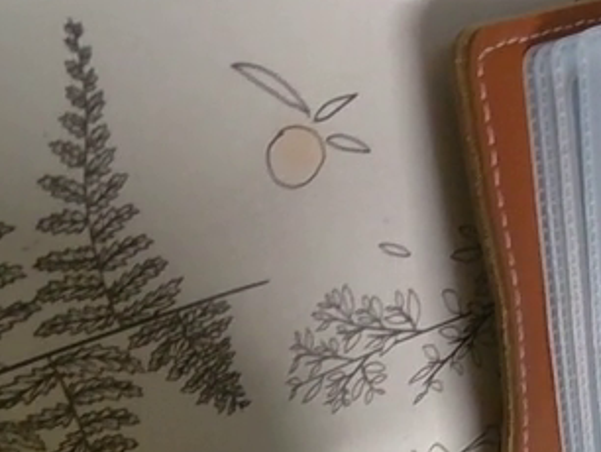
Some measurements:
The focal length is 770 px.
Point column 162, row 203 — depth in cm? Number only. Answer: 8.8
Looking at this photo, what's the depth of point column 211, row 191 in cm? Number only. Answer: 9.1
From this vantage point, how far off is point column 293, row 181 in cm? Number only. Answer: 9.8
